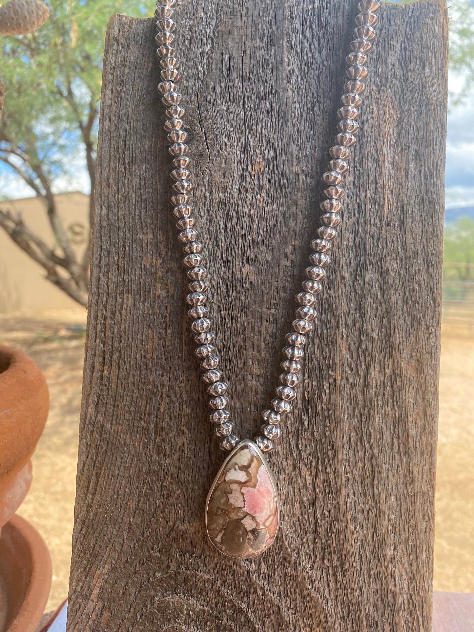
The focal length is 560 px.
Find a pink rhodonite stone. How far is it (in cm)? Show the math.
Position in the image: (242, 505)
Endpoints: (239, 557), (249, 441)
Apparent span = √((249 - 239)² + (557 - 441)²) = 116 px
Actual span ≈ 4.5 cm
Depth = focal length × actual span / apparent span = 560 × 4.5 / 116 = 21.7 cm
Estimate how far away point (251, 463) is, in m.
0.221
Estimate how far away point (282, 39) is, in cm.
23.1
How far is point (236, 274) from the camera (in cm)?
23.3
